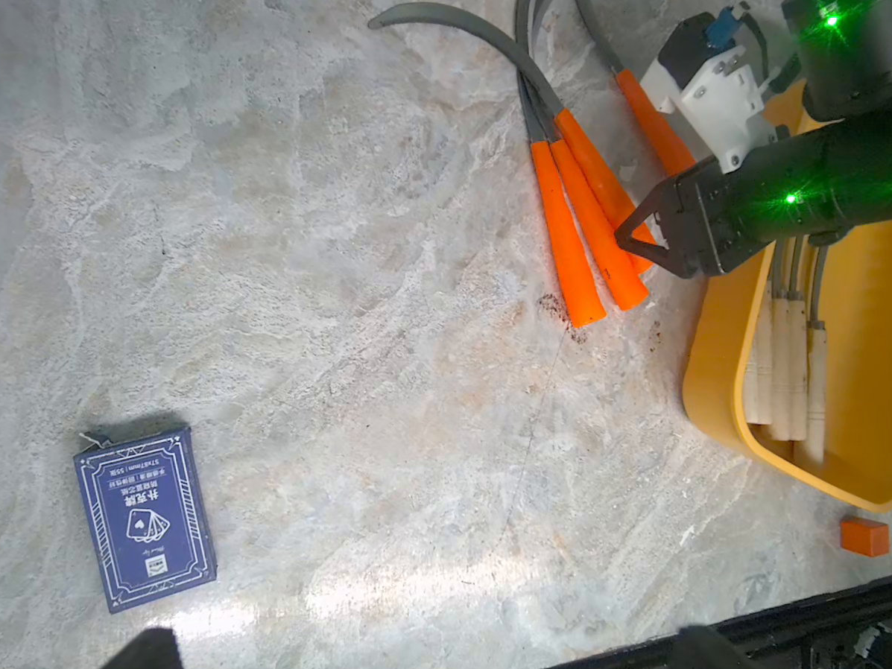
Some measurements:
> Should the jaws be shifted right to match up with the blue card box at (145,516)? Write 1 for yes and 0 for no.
0
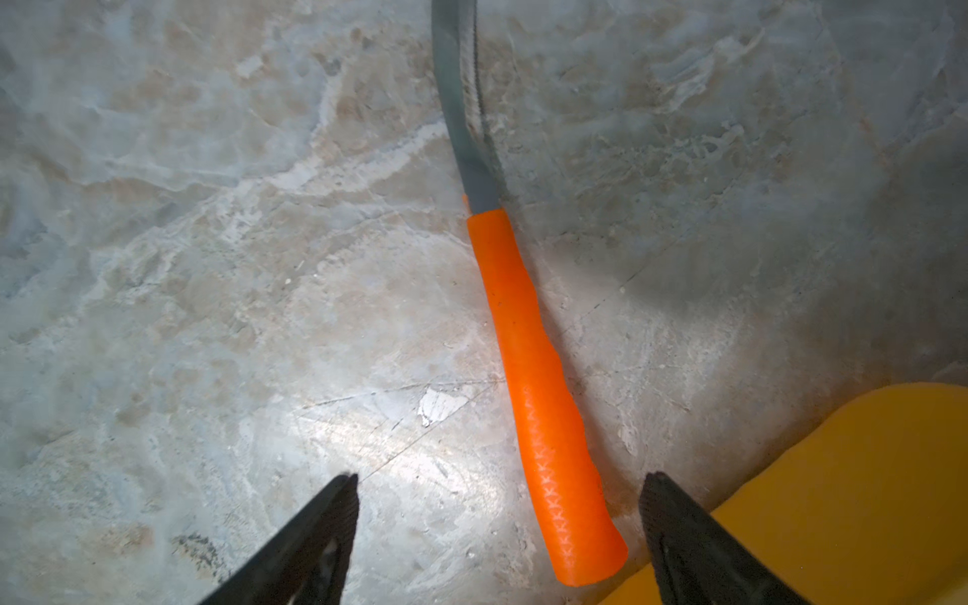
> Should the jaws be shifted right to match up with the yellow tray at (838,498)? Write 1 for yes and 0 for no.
1
